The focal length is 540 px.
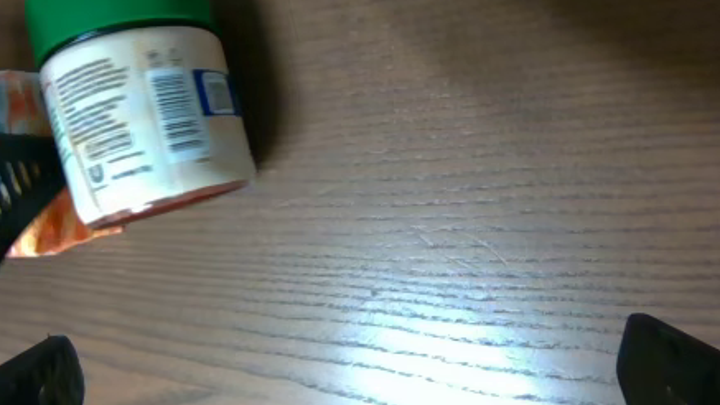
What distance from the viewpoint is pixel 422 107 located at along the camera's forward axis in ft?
0.657

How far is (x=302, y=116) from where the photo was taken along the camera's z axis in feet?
0.709

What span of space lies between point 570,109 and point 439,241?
0.066 meters

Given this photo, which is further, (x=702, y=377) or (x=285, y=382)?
(x=285, y=382)

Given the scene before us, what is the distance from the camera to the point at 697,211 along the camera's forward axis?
0.178m

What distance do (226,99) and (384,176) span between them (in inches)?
2.63

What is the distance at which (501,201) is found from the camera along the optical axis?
0.197 metres

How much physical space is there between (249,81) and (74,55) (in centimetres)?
7.1

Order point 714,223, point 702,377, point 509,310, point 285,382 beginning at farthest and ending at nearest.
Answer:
1. point 285,382
2. point 509,310
3. point 714,223
4. point 702,377

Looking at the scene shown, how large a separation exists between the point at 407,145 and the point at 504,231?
0.048 meters

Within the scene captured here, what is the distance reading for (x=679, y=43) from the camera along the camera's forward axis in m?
0.172

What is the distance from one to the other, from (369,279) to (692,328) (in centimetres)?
11.3

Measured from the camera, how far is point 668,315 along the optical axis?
0.608 feet

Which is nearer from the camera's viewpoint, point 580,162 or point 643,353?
point 643,353

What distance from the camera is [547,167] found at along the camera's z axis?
0.190 meters

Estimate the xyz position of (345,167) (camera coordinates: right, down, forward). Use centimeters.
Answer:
(-0.6, -1.4, 21.4)

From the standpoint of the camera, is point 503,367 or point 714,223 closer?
point 714,223

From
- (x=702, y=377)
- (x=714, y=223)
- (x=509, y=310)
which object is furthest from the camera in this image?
(x=509, y=310)

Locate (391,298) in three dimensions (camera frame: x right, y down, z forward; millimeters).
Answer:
(12, 38, 217)

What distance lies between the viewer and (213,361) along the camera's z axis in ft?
0.819

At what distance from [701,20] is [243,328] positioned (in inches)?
8.24

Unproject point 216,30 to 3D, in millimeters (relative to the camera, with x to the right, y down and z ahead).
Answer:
(-55, -66, 200)

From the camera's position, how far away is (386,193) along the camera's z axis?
21.0cm
